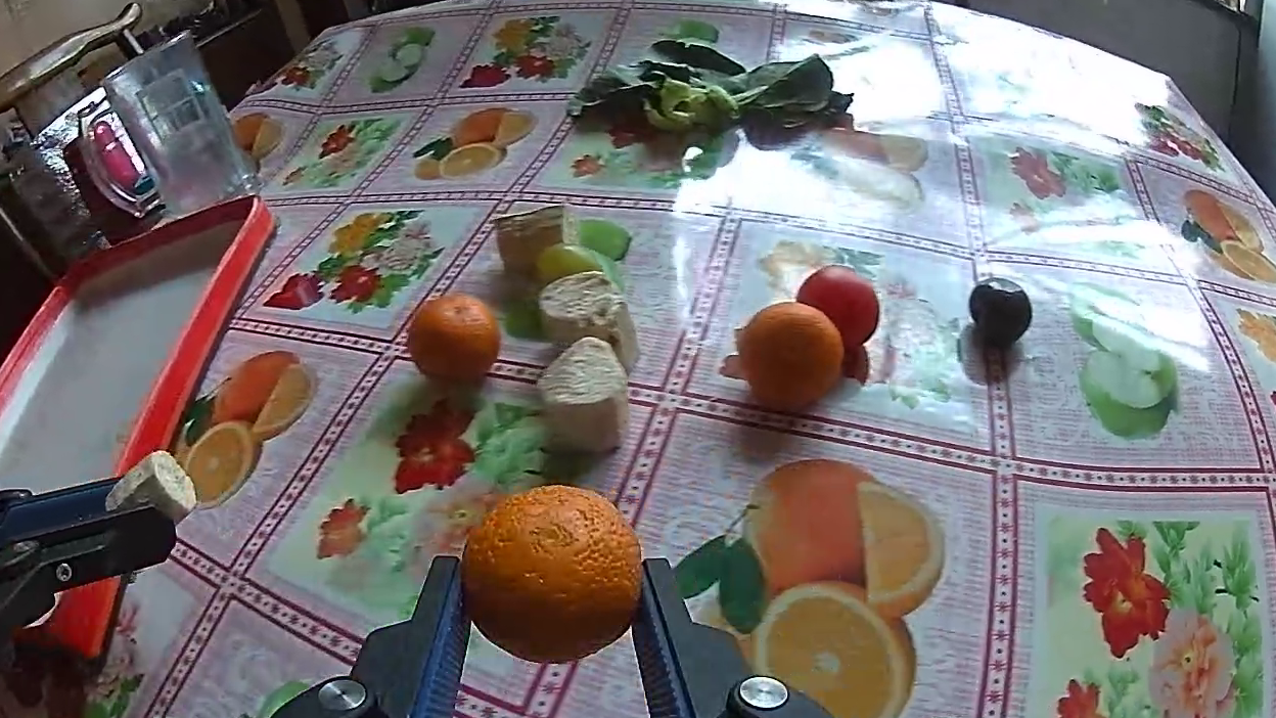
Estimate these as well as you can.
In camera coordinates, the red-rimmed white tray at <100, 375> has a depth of 32.4 cm.
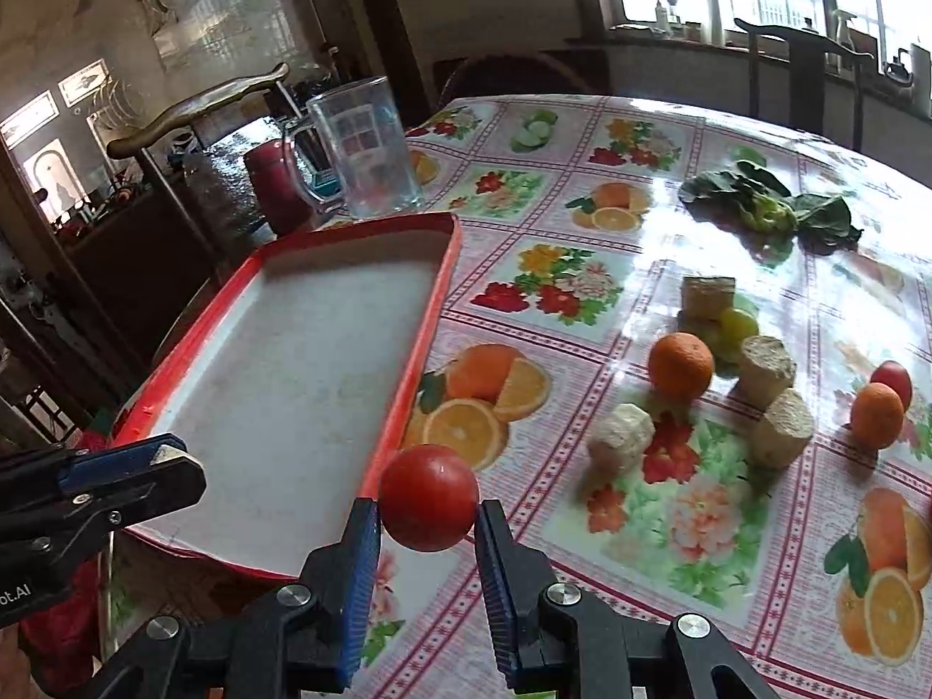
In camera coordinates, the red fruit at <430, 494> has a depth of 11.4 cm.
